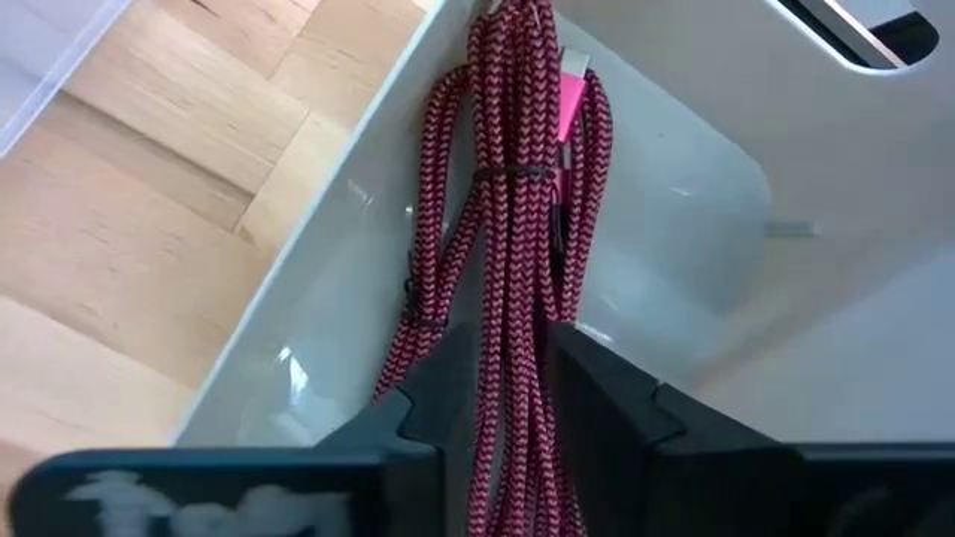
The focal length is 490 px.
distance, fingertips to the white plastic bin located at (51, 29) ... 14.8 cm
